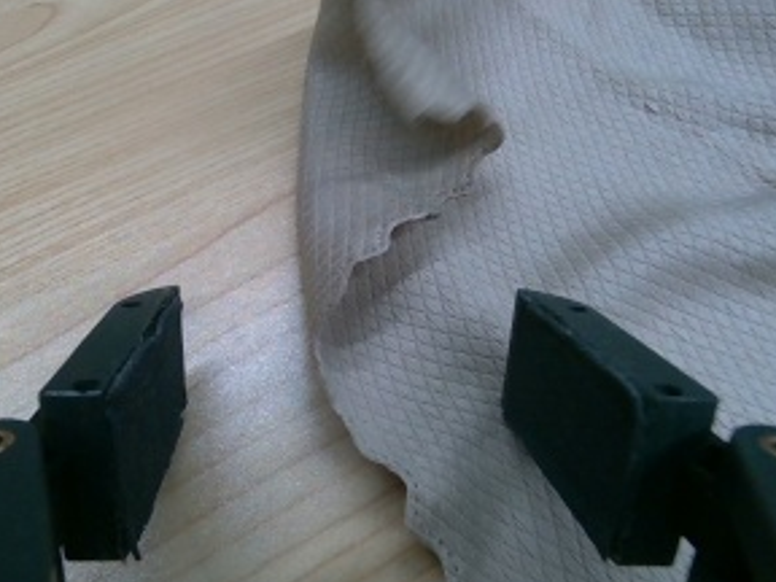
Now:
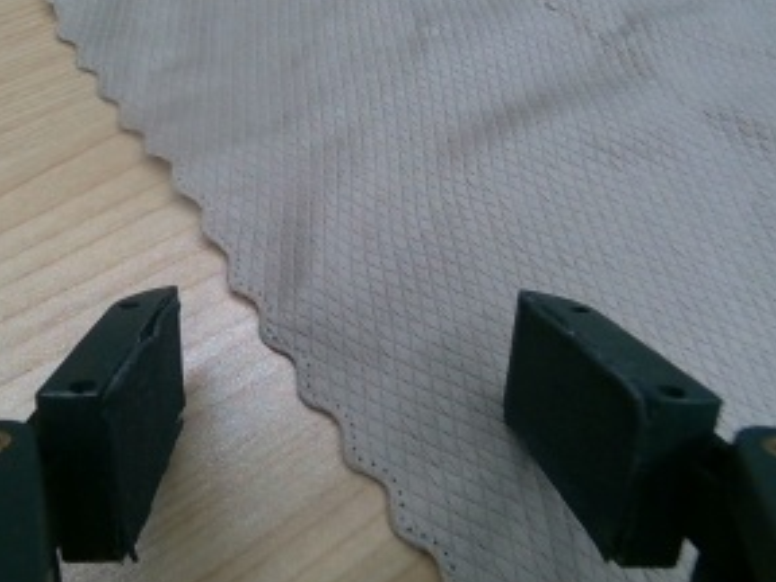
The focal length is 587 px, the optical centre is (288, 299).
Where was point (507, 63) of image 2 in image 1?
[629, 172]
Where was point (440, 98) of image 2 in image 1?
[557, 216]
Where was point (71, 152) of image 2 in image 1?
[139, 279]
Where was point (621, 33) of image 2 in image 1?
[753, 135]
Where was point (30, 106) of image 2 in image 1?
[90, 218]
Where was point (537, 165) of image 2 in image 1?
[678, 308]
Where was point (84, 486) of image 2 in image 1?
on the gripper
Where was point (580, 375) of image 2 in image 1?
on the gripper
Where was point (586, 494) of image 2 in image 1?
on the gripper
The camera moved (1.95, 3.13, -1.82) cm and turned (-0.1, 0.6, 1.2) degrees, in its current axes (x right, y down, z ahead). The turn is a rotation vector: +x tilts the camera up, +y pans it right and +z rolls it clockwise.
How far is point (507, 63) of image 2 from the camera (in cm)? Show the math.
Match in image 1: (629, 172)
Lens distortion: small
With the camera's turn undone = (629, 172) rotated by (0.1, -0.6, -1.2) degrees = (618, 165)
Parallax in x = 618 - 507 = 111 px
Pixels from centre = 618 - 288 = 330 px
Depth = (focal length * move right - pixels from centre * move ahead) / parallax = (587 * 1.95 - 330 * (-1.82)) / 111 = (1144.65 - (-600.6)) / 111 = 1745.25 / 111 = 15.7 cm
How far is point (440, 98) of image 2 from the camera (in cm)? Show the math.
Match in image 1: (557, 216)
Lens distortion: small
With the camera's turn undone = (557, 216) rotated by (0.1, -0.6, -1.2) degrees = (548, 210)
Parallax in y = 210 - 98 = 112 px
Pixels from centre = 210 - 299 = -89 px
Depth = (focal length * move down - pixels from centre * move ahead) / parallax = (587 * 3.13 - (-89) * (-1.82)) / 112 = (1837.31 - 161.98) / 112 = 1675.33 / 112 = 15.0 cm
